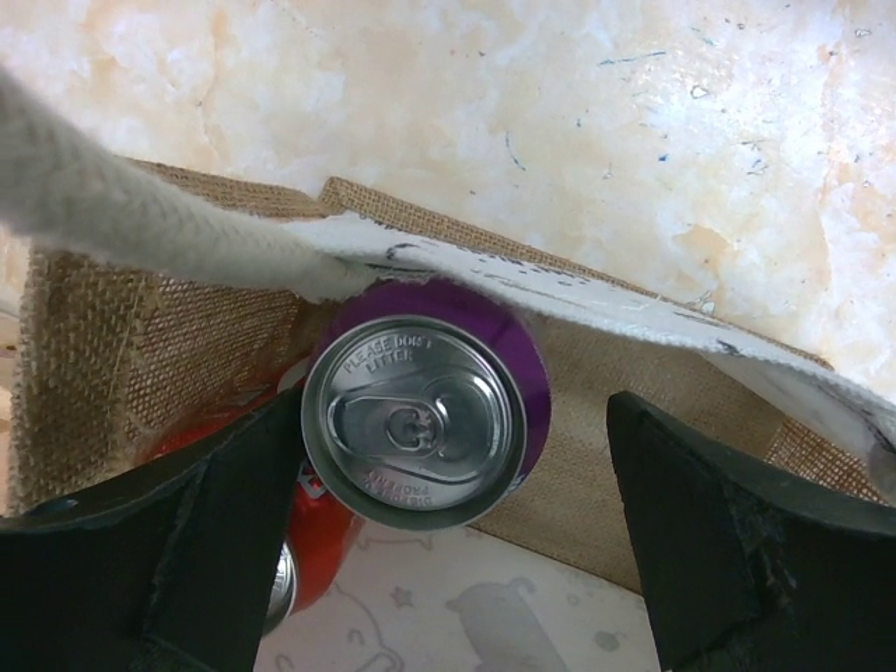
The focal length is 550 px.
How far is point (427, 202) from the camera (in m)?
0.23
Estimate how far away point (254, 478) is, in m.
0.11
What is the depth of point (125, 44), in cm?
23.2
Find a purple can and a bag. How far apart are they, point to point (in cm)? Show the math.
Purple can: pixel (427, 398), depth ≈ 12.0 cm
Bag: pixel (170, 300), depth ≈ 12.4 cm
Gap in the image plane ≈ 6.3 cm
Depth gap = 12.4 − 12.0 = 0.4 cm
Total distance = √(gap in the image plane² + depth gap²) = √(6.3² + 0.4²) = 6.3 cm
